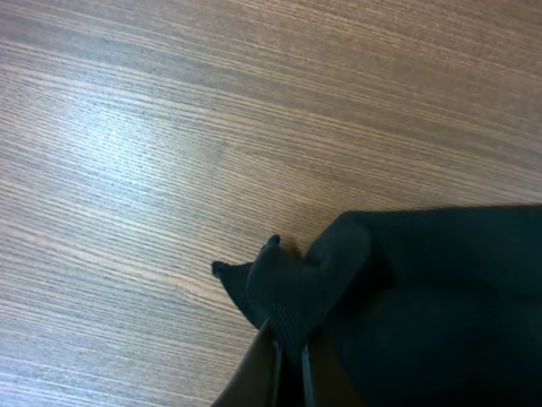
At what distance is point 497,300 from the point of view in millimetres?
230

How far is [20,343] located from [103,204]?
9.6cm

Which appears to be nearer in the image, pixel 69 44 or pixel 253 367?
pixel 253 367

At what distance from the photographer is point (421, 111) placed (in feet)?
0.784

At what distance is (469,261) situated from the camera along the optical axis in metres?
0.229

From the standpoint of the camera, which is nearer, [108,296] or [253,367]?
[253,367]

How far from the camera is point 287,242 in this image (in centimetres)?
23.4

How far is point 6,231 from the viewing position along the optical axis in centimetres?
23.1

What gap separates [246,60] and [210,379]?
203mm

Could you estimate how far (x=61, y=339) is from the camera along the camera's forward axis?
22.9cm

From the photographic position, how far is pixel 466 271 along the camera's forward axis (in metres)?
0.230

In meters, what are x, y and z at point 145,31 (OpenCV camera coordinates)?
(-0.080, -0.110, 0.238)

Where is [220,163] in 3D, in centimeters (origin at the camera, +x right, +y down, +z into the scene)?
(-3.1, -2.5, 23.5)

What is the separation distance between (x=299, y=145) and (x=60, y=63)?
6.21 inches

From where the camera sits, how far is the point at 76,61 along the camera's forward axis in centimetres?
23.7

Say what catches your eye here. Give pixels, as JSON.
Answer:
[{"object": "black fabric", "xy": [296, 282]}]

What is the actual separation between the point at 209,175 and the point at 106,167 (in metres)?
0.063
